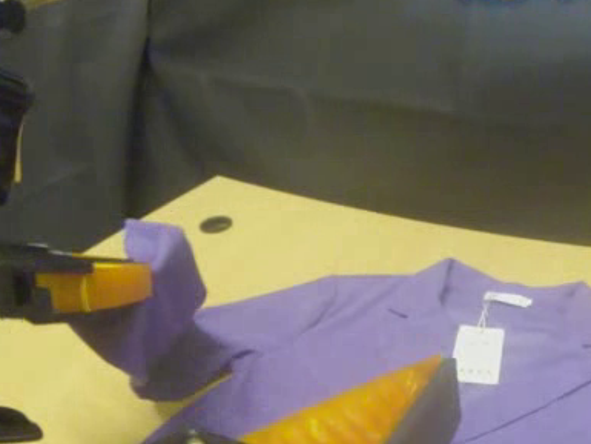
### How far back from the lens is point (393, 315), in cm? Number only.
51.9

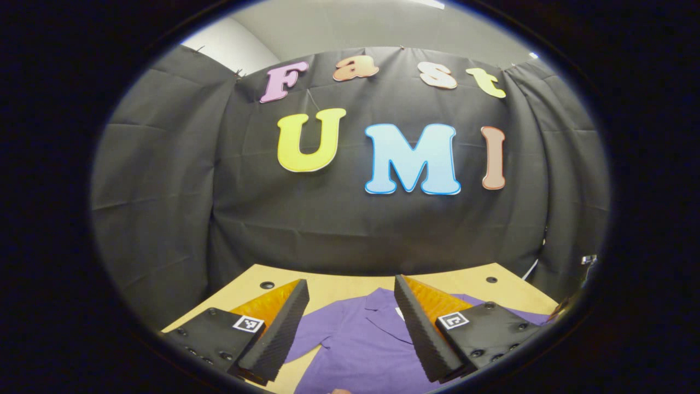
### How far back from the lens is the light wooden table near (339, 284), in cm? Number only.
59.3

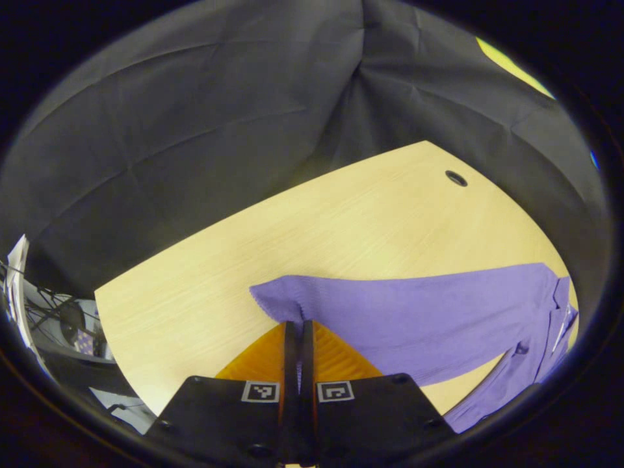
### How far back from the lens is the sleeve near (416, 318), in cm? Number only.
16.5

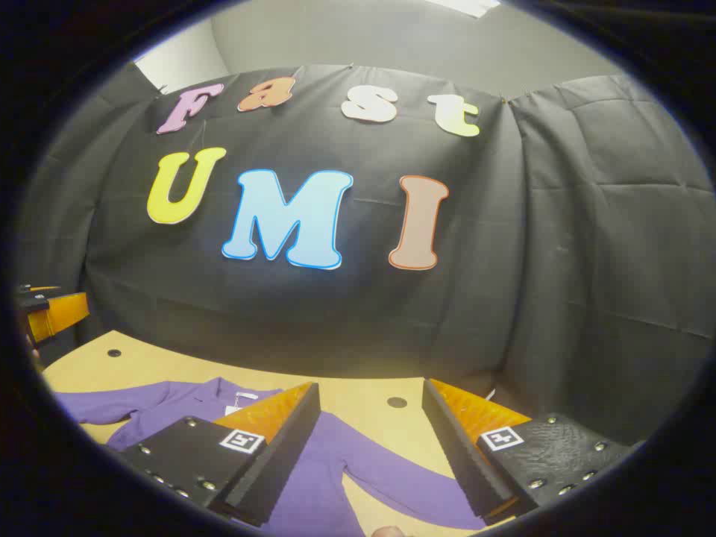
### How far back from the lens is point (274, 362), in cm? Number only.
63.9

